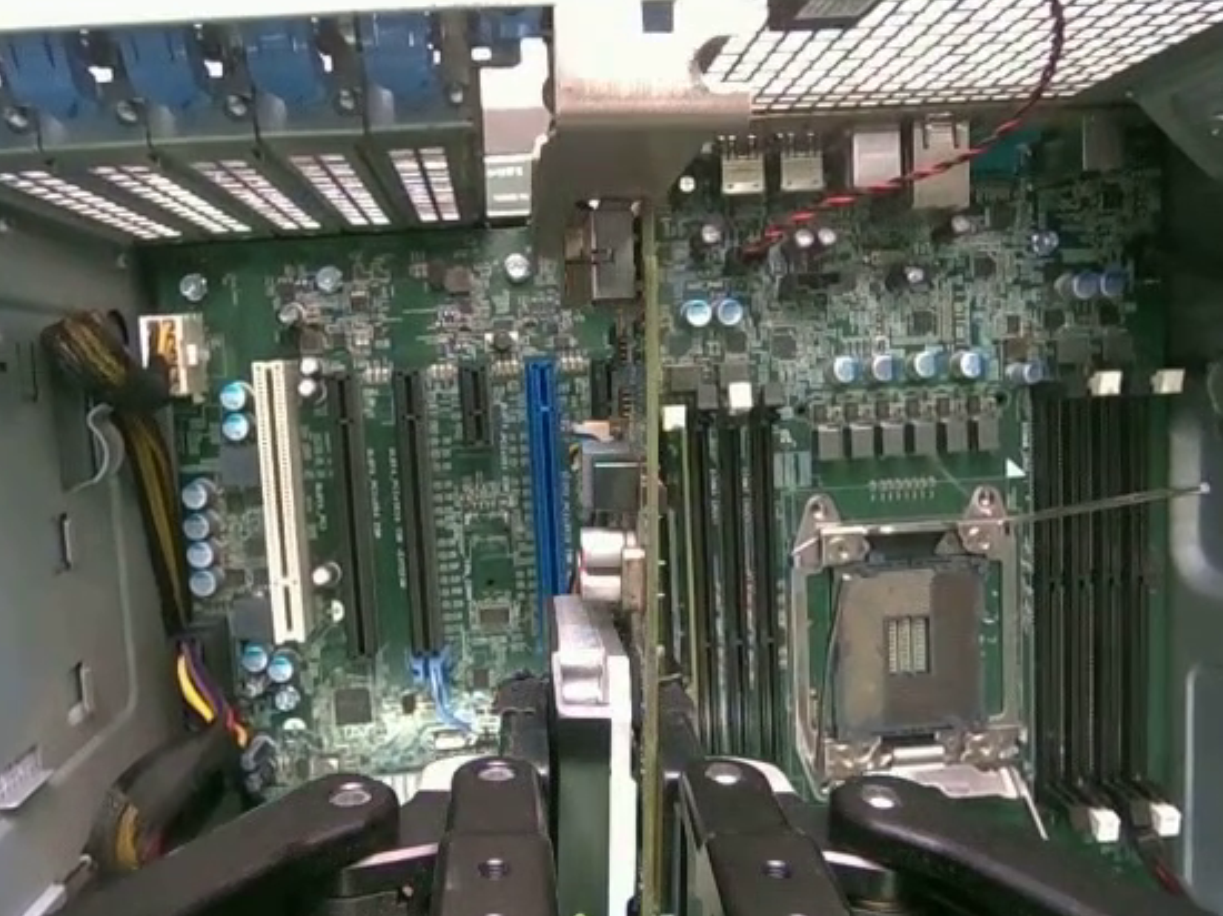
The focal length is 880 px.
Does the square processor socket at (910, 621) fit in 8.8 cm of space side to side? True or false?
true

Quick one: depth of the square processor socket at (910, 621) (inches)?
11.3 in

